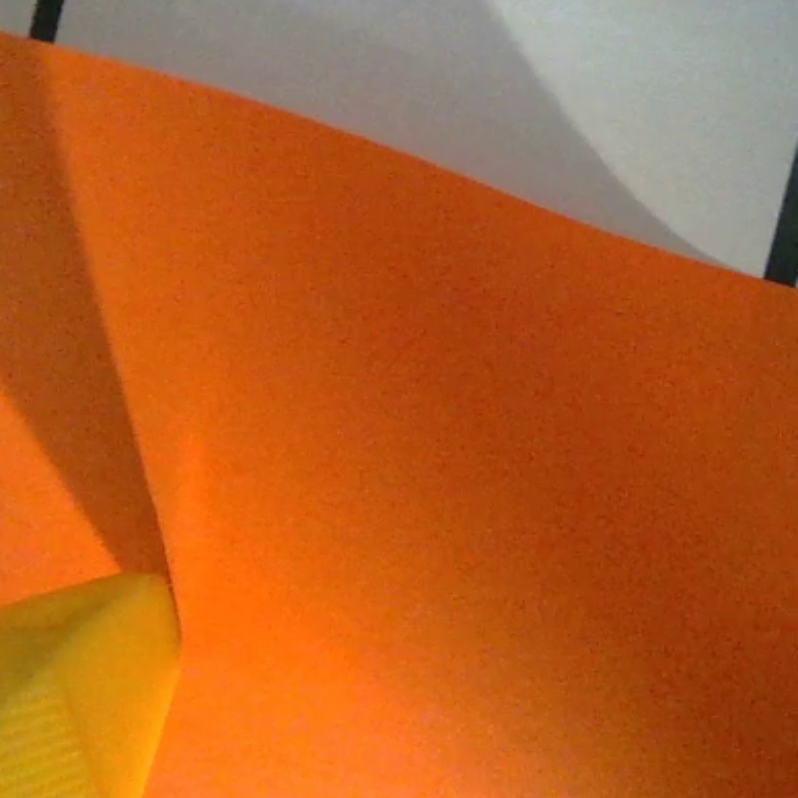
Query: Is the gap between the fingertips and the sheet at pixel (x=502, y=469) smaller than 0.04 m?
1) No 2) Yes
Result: 2
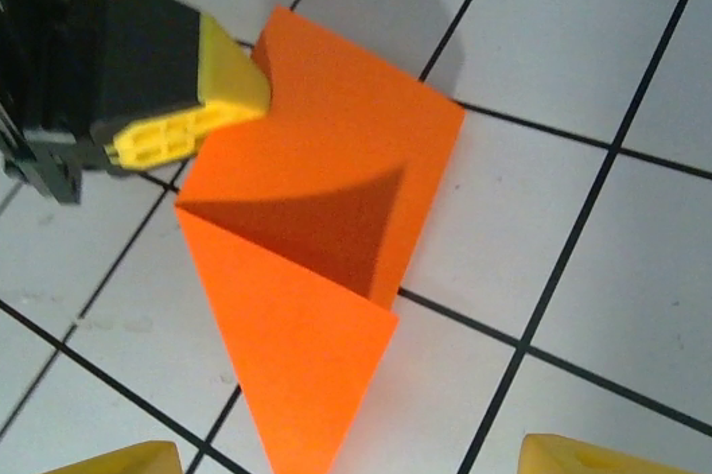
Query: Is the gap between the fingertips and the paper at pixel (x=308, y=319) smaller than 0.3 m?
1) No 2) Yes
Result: 2
